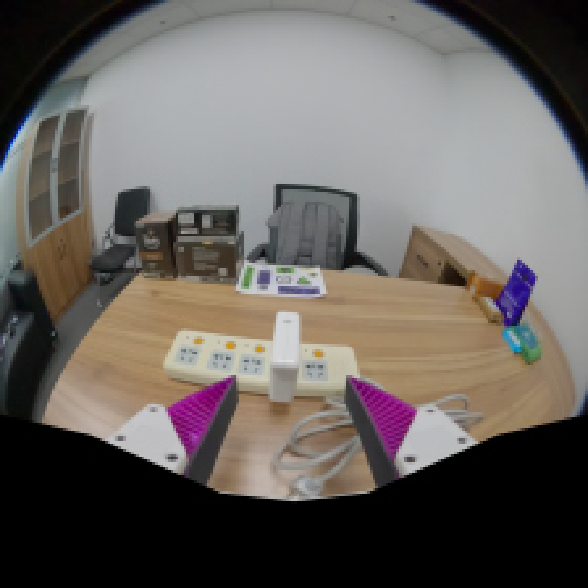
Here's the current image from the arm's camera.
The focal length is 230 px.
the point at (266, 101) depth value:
1096 mm
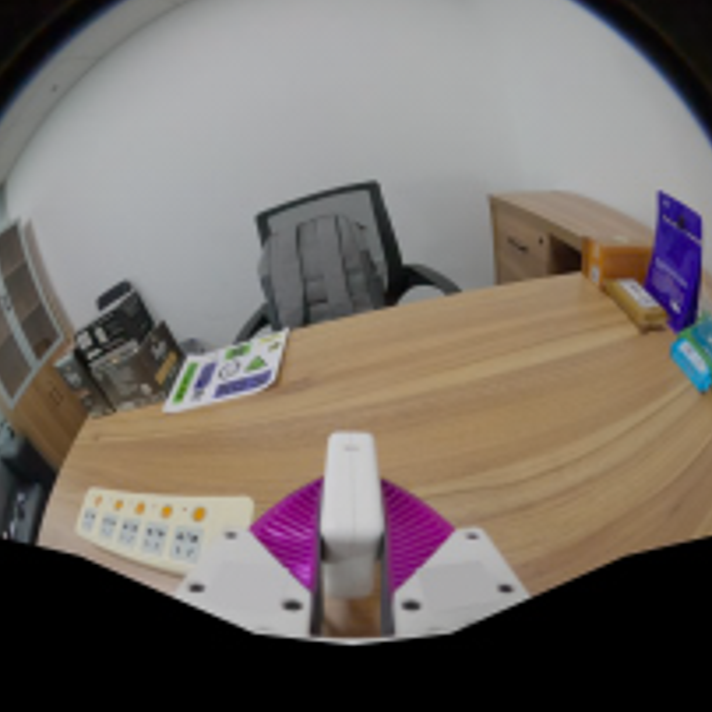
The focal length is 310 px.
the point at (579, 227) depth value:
596 mm
